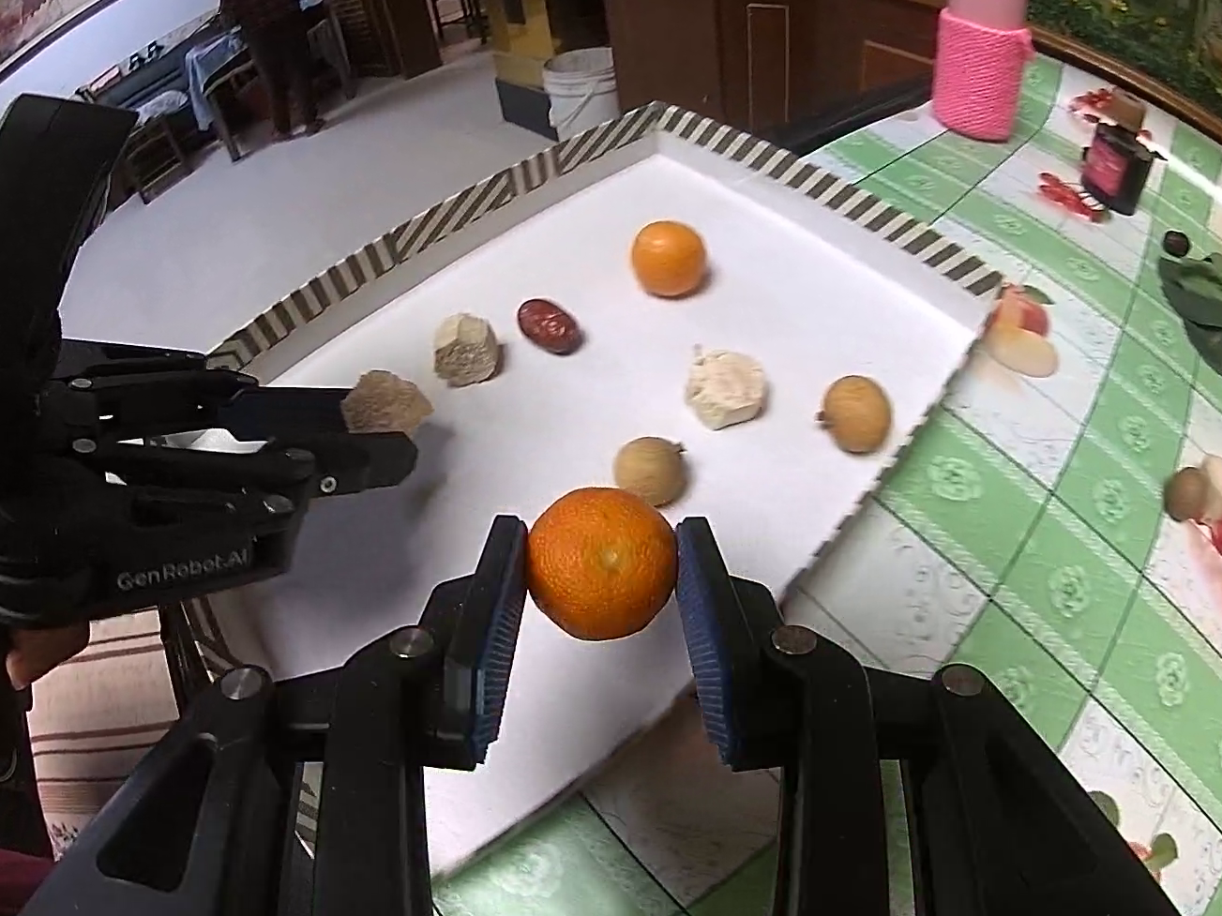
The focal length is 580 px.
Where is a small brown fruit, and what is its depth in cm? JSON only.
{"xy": [652, 465], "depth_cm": 18.6}
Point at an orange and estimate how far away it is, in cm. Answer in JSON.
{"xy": [599, 549], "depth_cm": 10.8}
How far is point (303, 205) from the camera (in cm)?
214.5
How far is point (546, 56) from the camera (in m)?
1.895
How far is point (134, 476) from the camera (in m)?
0.104
